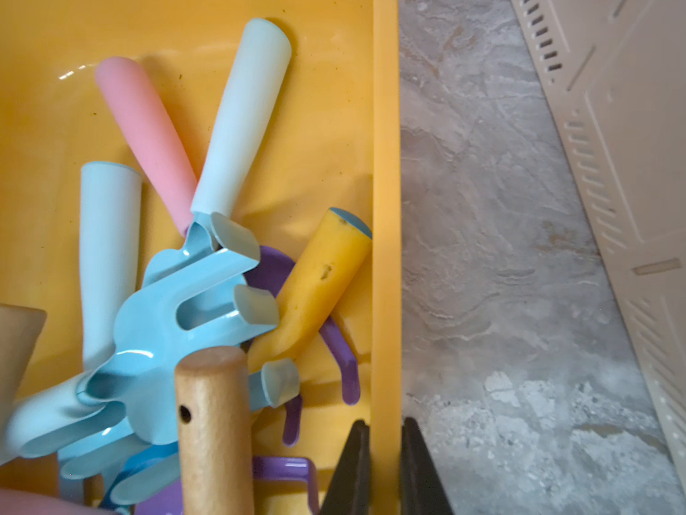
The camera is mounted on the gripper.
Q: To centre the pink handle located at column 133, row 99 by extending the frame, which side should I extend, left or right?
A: left
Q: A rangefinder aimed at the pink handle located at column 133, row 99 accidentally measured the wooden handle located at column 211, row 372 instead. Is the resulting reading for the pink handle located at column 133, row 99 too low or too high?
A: too low
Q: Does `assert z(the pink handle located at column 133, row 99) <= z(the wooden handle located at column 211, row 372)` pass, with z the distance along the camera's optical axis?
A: no
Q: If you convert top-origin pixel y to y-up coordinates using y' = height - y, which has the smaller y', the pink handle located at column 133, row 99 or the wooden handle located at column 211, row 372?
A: the wooden handle
